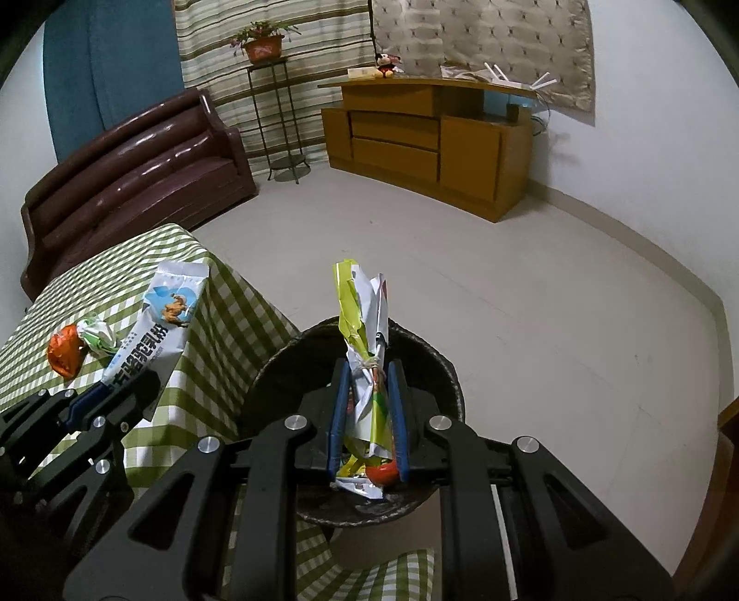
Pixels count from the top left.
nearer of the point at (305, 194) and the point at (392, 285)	The point at (392, 285)
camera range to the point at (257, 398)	260mm
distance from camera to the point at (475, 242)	1135mm
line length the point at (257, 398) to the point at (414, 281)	811mm
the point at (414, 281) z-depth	1007mm
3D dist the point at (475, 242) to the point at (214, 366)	1125mm
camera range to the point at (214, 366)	213mm
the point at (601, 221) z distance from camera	1138mm
